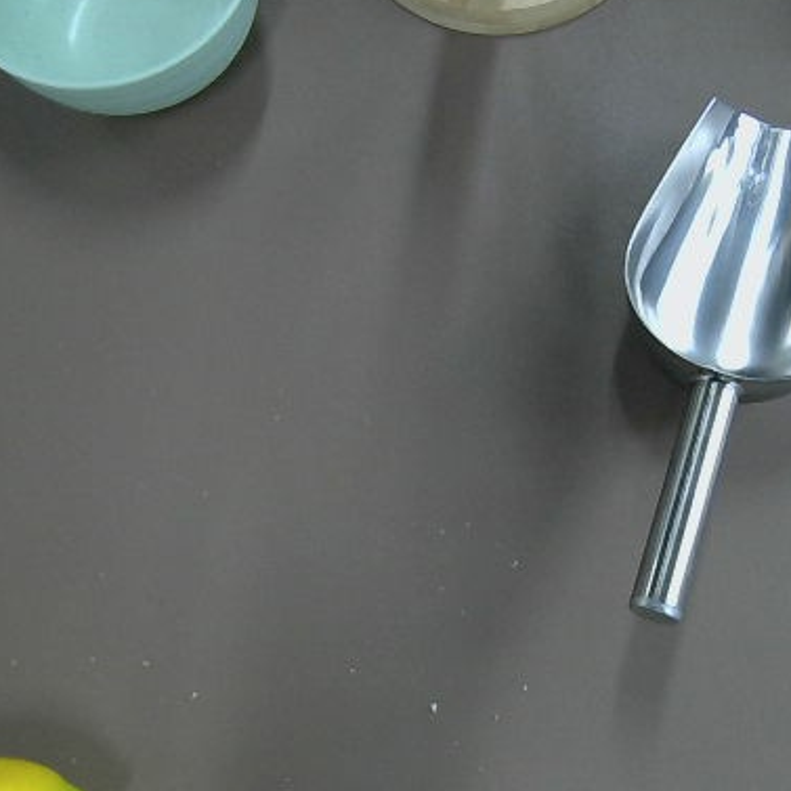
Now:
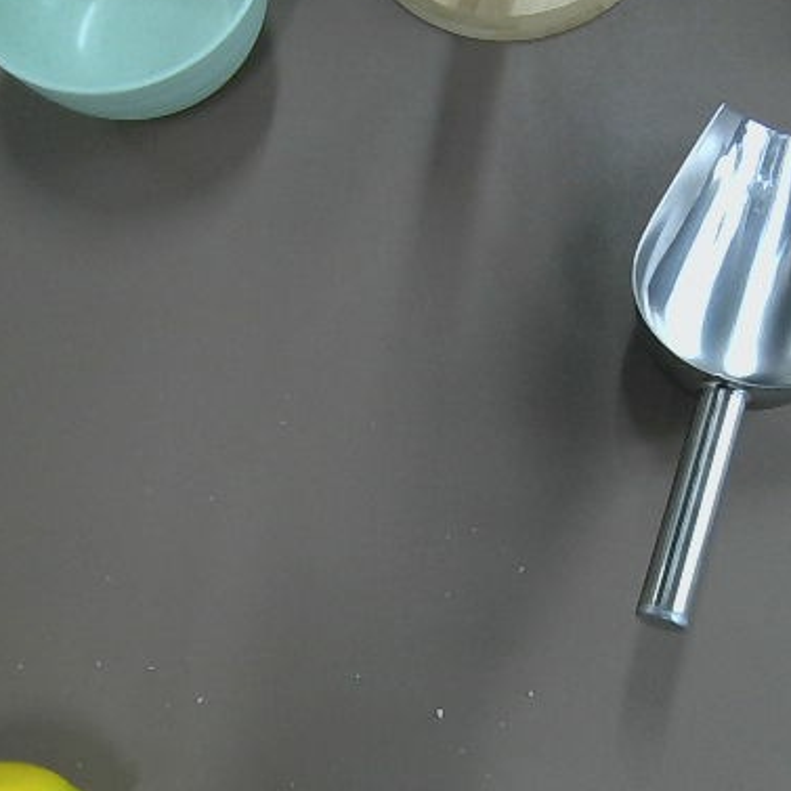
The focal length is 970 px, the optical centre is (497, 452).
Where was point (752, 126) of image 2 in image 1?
[744, 120]
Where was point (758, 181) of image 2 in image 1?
[750, 175]
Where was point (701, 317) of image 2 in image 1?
[694, 311]
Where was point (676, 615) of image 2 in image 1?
[669, 608]
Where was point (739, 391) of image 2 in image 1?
[732, 384]
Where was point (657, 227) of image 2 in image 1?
[649, 221]
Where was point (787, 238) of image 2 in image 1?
[780, 231]
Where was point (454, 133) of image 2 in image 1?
[446, 127]
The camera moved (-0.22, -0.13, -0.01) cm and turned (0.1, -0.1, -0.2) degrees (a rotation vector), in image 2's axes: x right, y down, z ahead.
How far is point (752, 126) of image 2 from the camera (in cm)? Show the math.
In image 1: (744, 120)
Lens distortion: small
With the camera's turn undone = (744, 120) rotated by (-0.1, 0.1, 0.2) degrees = (747, 123)
Parallax in x = 747 − 752 = -5 px, too small to triangulate
Depth ≈ 42.3 cm
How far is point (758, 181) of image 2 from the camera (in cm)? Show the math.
In image 1: (750, 175)
Lens distortion: small
With the camera's turn undone = (750, 175) rotated by (-0.1, 0.1, 0.2) degrees = (753, 178)
Parallax in x = 753 − 758 = -5 px, too small to triangulate
Depth ≈ 41.7 cm
